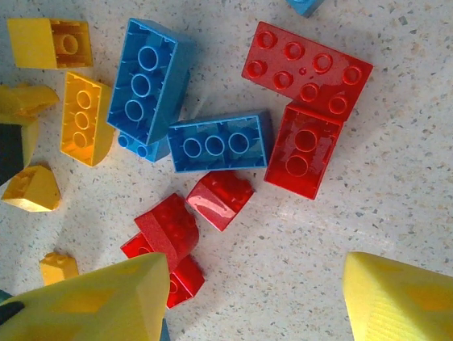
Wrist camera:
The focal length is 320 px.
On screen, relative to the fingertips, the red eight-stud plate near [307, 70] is higher.
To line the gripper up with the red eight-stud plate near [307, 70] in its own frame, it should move 2.8 centimetres to the right and 3.6 centimetres up.
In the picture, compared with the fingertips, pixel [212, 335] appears lower.
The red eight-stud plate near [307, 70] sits 10.9 centimetres from the gripper's fingertips.
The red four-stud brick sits 9.5 centimetres from the gripper's fingertips.
